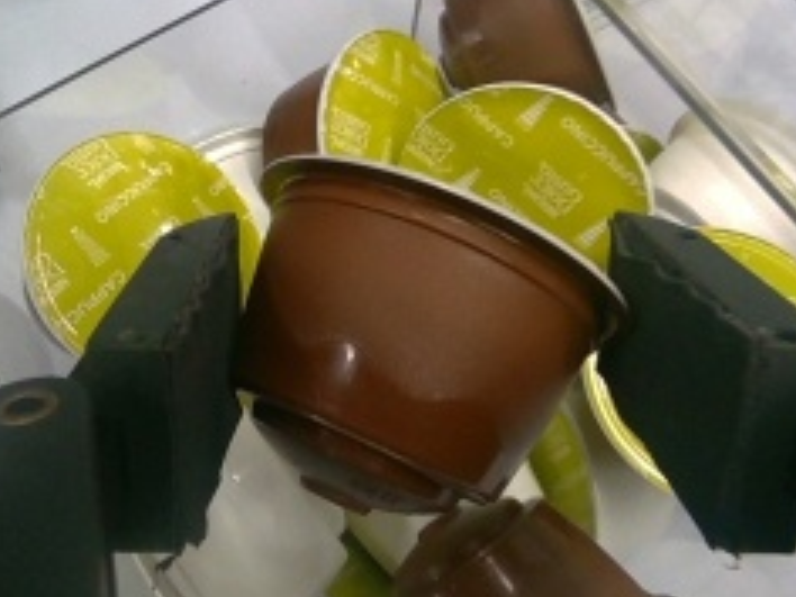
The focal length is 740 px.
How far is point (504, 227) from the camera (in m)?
0.077
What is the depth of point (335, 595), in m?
0.147
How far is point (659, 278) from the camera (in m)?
0.083
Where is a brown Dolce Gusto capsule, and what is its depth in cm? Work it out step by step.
Position in the image: (510, 25)
Edges: (445, 73), (578, 15)
Apparent size = sqrt((578 - 445)^2 + (73 - 15)^2) = 145 px
True size: about 3.5 cm
Depth = focal length * true size / apparent size = 740 * 3.5 / 145 = 17.9 cm
